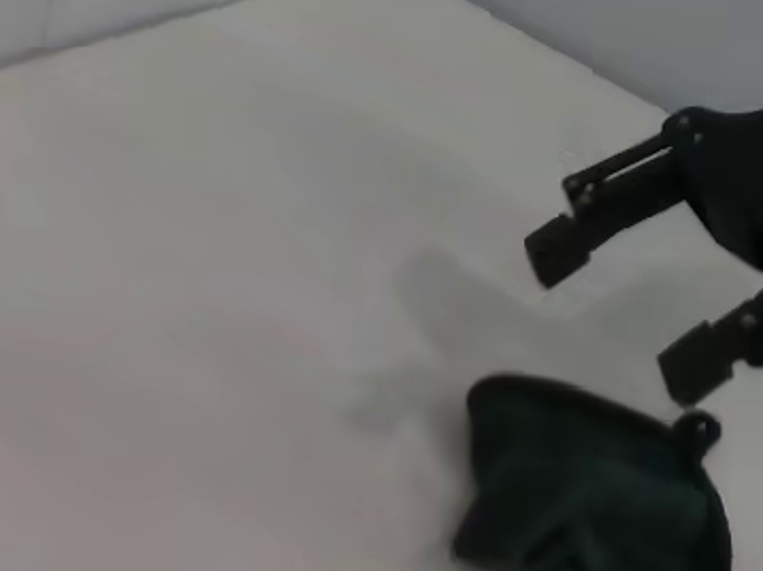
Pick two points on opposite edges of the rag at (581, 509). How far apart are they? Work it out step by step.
Actual size ≈ 9.4 cm
Opposite edges: (473, 486), (730, 541)
Size in pixels = √((730 − 473)² + (541 − 486)²) = 263 px
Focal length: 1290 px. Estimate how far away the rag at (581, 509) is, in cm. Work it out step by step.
Distance from the camera = focal length × actual size ÷ size in pixels = 1290 × 9.4 ÷ 263 = 46.1 cm
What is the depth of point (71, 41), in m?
0.623
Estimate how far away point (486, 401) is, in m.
0.485
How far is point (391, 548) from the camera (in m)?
0.422
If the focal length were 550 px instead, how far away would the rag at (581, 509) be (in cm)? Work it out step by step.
Distance from the camera = focal length × actual size ÷ size in pixels = 550 × 9.4 ÷ 263 = 19.7 cm
